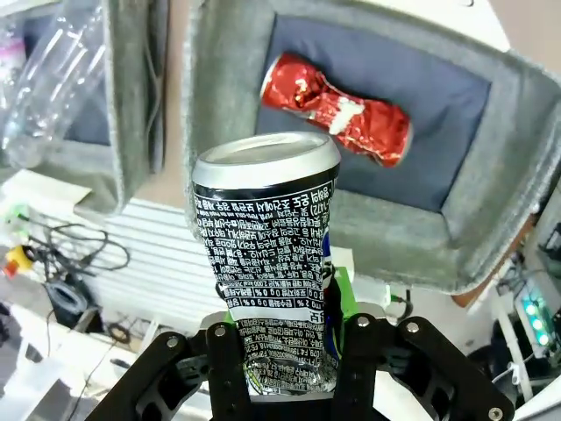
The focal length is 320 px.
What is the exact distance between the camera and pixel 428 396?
8.9 centimetres

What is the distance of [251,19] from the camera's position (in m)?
0.226

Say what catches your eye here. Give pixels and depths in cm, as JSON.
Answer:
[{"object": "dented red can", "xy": [338, 110], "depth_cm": 24.1}, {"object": "basket", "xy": [490, 238], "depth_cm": 25.4}]

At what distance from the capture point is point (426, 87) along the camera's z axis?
252 mm

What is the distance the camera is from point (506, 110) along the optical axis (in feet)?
0.766

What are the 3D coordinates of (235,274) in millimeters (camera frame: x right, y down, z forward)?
(-16, 20, 105)

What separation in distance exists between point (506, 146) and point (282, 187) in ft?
0.855

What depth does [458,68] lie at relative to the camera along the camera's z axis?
236mm

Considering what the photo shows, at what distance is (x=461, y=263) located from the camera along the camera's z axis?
0.293 metres

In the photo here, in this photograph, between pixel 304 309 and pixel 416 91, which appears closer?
pixel 304 309

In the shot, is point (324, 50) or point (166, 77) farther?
point (166, 77)

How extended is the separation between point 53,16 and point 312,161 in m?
0.382

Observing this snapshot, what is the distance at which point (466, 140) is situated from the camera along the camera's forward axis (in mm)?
272

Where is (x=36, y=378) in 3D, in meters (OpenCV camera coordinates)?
(-0.779, 0.511, 0.684)

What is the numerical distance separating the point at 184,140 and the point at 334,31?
0.156 meters

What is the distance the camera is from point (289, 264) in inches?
4.05

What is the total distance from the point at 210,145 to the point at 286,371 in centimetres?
21.9

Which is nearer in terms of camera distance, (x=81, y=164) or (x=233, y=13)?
(x=233, y=13)
